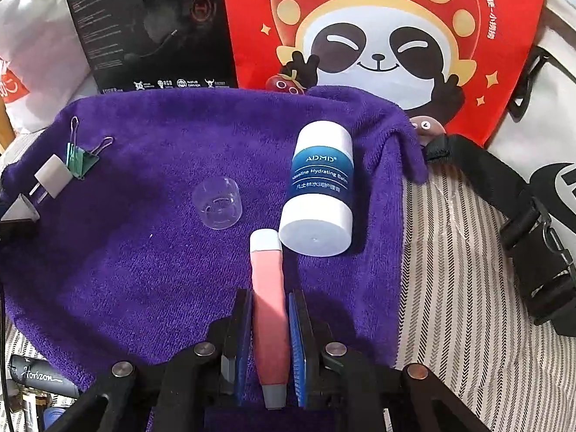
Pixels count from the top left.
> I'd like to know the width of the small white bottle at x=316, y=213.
31 mm.
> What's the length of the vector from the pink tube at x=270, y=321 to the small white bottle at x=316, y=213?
50 mm.
